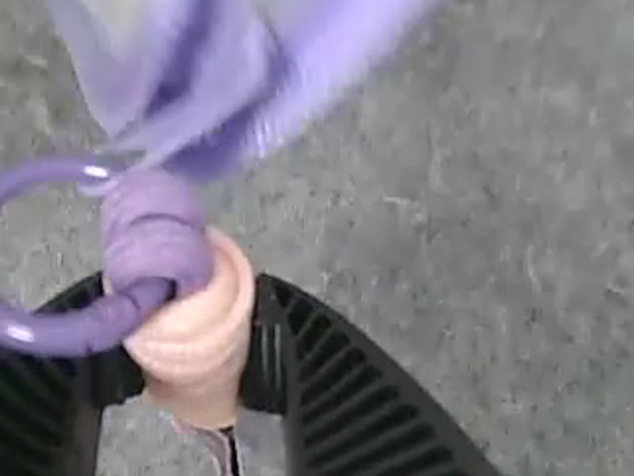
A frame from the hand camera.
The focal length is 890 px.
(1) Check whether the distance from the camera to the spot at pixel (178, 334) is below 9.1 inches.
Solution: Yep.
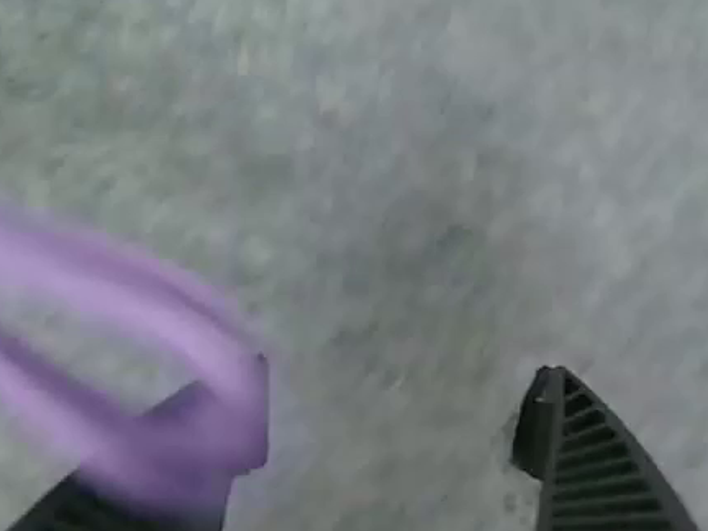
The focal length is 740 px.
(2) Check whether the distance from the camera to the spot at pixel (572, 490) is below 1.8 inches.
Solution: Nope.
